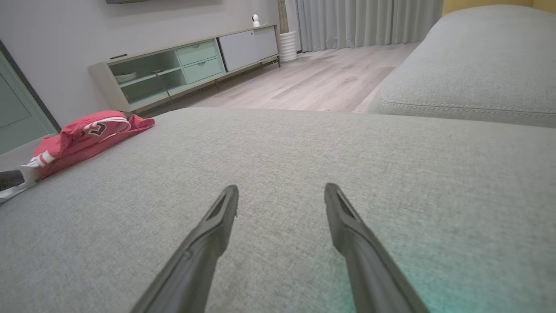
Query: For this image, is the camera closer to the point at (x=480, y=51) or not, when compared with the low sideboard seen at (x=187, y=65)?
Result: Yes.
Query: Tell me if the point at (x=478, y=28) is beyond 0.3 m from the camera.
Result: Yes.
Query: What's the distance to the point at (x=135, y=97) from the camera position? Report lengths in m. Round it.
Result: The point at (x=135, y=97) has a depth from the camera of 1.7 m.
